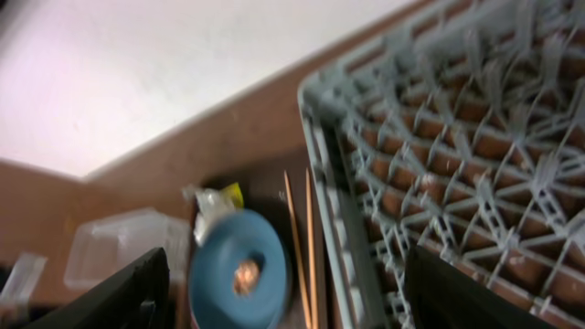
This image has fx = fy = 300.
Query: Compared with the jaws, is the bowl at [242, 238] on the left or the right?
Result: My answer: left.
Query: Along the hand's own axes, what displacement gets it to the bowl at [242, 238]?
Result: In the end effector's own frame, reaching the bowl at [242, 238] takes a move of 3.3 in to the left, 10.3 in down and 13.4 in forward.
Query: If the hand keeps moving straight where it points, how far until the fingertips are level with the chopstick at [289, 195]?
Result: About 14.1 in, forward only.
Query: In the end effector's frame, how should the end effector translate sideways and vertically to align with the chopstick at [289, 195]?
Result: Shift 0.1 in to the left and 7.2 in down.
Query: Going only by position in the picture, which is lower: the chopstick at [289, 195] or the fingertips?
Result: The fingertips are lower in the picture.
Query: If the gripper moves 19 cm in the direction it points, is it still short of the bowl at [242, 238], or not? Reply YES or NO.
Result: YES
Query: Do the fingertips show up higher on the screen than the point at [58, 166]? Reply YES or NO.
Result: NO.
